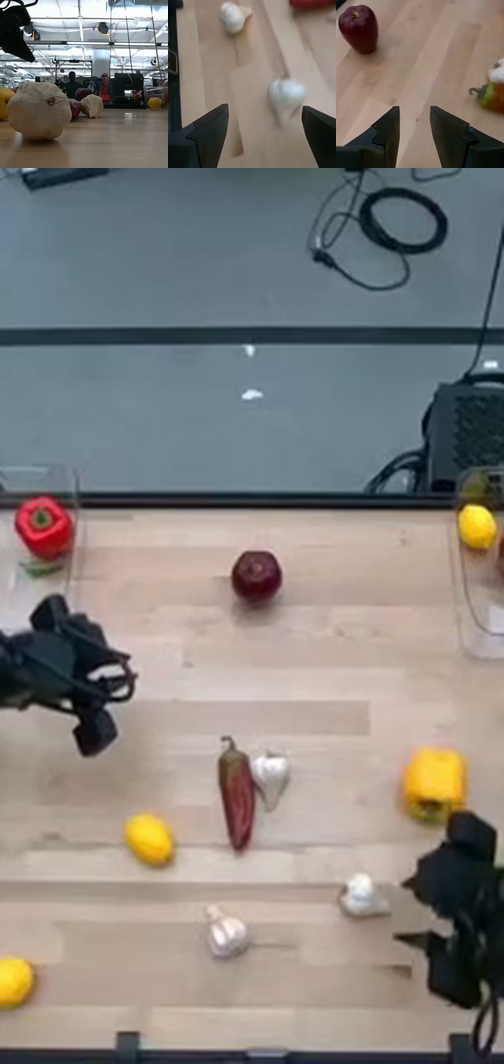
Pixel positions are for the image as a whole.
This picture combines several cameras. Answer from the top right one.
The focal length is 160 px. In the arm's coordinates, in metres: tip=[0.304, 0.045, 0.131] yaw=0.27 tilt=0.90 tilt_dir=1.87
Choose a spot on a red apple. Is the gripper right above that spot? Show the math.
Red apple: pixel (358, 28)
Where the gripper would land: (410, 152)
Offset right in the picture ≈ -0.081 m
Offset up in the picture ≈ 0.183 m
Picture right, in the arm's axes = (cos(yaw), sin(yaw)) = (cos(0.27), sin(0.27)) = (0.964, 0.267)
Picture up, in the arm's axes = (-sin(yaw), cos(yaw)) = (-0.267, 0.964)
Move = offset right × picture right + offset up × picture up = -0.081 × (0.964, 0.267) + 0.183 × (-0.267, 0.964) = (-0.127, 0.155) m
New position = tip + move = (0.304, 0.045) + (-0.127, 0.155) = (0.177, 0.200) m
Length of the move = √((-0.127)² + 0.155²) = 0.200 m
Lined up (within 0.02 m)? 0.200 ≥ 0.02, so no
